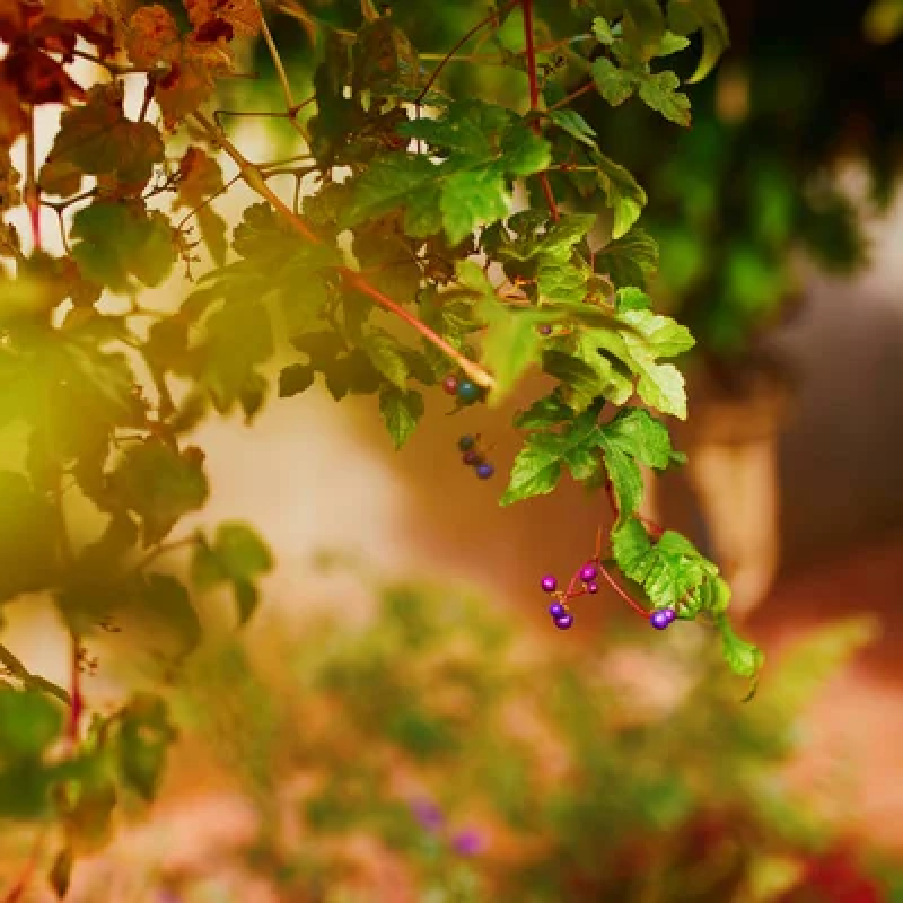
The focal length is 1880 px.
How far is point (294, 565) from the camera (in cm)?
296.0
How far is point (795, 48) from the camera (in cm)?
309.3
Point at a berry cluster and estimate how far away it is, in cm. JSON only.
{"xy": [592, 590], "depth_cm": 104.1}
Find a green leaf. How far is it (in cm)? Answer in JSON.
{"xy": [481, 138], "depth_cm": 91.3}
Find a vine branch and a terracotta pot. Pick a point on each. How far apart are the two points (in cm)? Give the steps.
Vine branch: at (344, 272), depth ≈ 91.5 cm
Terracotta pot: at (739, 470), depth ≈ 347.1 cm
Difference across the image ≈ 90.0 cm
Depth difference = 347.1 − 91.5 = 255.6 cm
Distance = √(difference across the image² + depth difference²) = √(90.0² + 255.6²) = 271.0 cm
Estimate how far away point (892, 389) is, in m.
4.329
